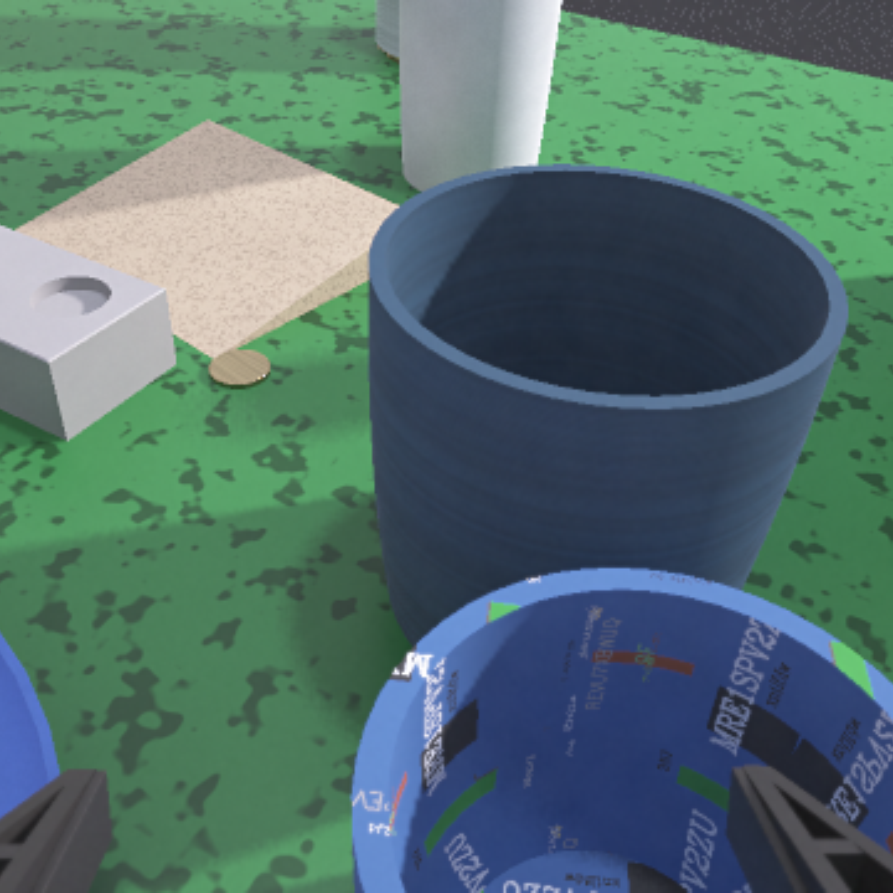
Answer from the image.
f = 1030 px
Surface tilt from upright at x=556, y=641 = 1°
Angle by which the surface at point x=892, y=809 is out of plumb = 1°
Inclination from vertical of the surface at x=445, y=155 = 3°
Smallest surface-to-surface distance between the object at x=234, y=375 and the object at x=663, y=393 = 6.9 centimetres
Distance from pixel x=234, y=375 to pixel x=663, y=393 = 12.6 centimetres
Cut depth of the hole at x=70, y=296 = 0.4 centimetres
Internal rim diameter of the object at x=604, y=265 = 8.2 centimetres
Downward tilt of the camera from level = 40°
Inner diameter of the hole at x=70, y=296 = 2.2 centimetres
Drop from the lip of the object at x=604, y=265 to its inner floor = 8.0 centimetres
